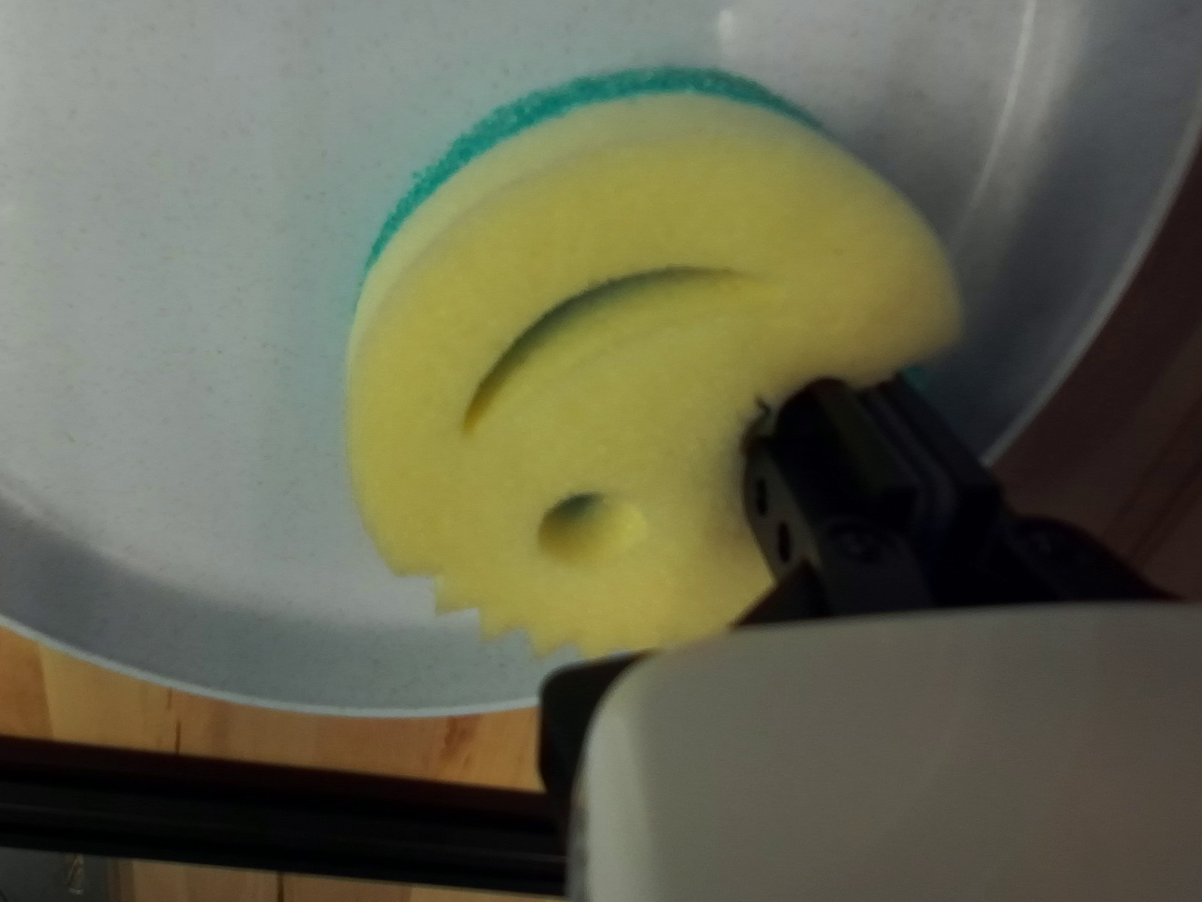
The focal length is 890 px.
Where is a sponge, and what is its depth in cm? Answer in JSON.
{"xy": [722, 200], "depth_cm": 12.6}
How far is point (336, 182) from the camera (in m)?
0.155
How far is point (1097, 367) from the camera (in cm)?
18.0
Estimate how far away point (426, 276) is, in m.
0.130
